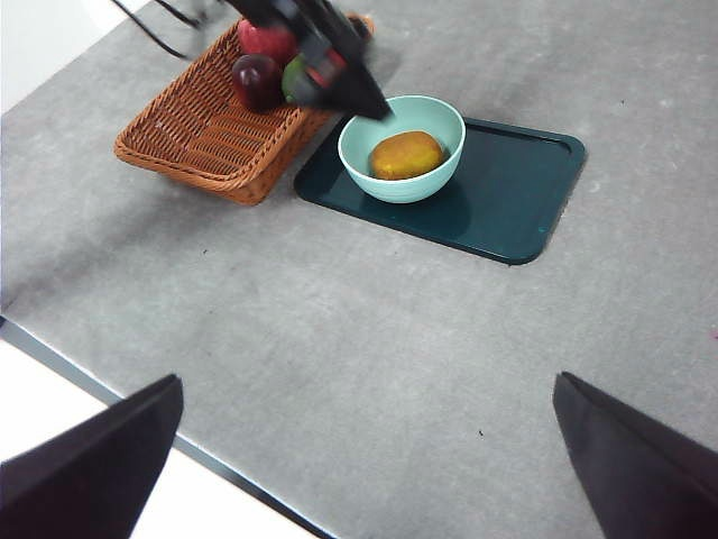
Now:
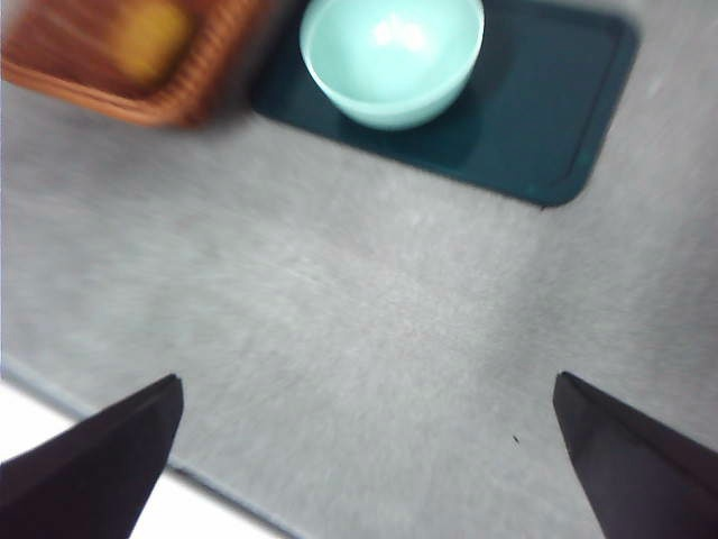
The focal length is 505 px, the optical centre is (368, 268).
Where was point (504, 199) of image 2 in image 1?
[481, 257]
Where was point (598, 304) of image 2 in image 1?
[551, 333]
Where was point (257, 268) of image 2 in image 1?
[285, 300]
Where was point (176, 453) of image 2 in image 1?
[199, 436]
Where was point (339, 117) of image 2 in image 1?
[360, 197]
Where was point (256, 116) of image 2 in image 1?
[299, 199]
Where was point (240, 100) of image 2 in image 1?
[289, 189]
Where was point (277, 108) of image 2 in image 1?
[316, 193]
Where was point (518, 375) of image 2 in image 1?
[485, 384]
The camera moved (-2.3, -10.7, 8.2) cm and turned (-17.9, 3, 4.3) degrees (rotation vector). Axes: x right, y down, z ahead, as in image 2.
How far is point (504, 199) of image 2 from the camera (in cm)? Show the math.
Same point in image 1: (481, 257)
Lens distortion: small
Without the rotation = (481, 257) rotated by (17.9, -3, -4.3) degrees = (452, 86)
Shift in y = 86 - 199 = -113 px
Pixels from centre = 86 - 268 = -182 px
Depth = (focal length * move down - pixels from centre * move ahead) / shift = (505 * (-10.7) - (-182) * 8.2) / (-113) = (-5403.5 - (-1492.4)) / (-113) = -3911.1 / (-113) = 34.6 cm
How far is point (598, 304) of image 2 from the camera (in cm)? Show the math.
Same point in image 1: (551, 333)
Lens distortion: small
Without the rotation = (551, 333) rotated by (17.9, -3, -4.3) degrees = (522, 161)
Shift in y = 161 - 304 = -143 px
Pixels from centre = 161 - 268 = -107 px
Depth = (focal length * move down - pixels from centre * move ahead) / shift = (505 * (-10.7) - (-107) * 8.2) / (-143) = (-5403.5 - (-877.4)) / (-143) = -4526.1 / (-143) = 31.7 cm
